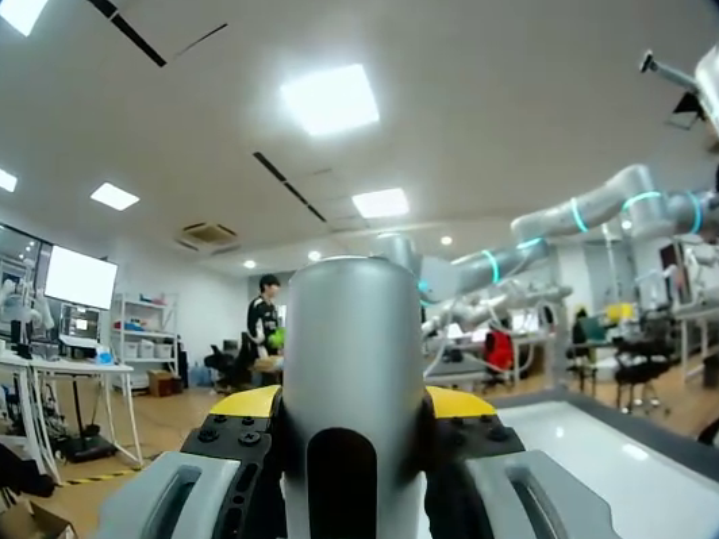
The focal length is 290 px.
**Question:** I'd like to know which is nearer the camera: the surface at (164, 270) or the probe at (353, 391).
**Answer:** probe at (353, 391)

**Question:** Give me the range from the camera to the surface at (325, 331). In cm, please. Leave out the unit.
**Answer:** 8.3

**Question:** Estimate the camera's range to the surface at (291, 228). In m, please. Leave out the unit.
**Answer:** 4.118

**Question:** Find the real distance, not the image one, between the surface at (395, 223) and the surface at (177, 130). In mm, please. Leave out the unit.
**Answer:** 3074

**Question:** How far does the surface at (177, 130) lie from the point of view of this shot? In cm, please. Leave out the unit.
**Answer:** 188.9

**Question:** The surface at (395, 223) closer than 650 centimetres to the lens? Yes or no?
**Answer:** Yes

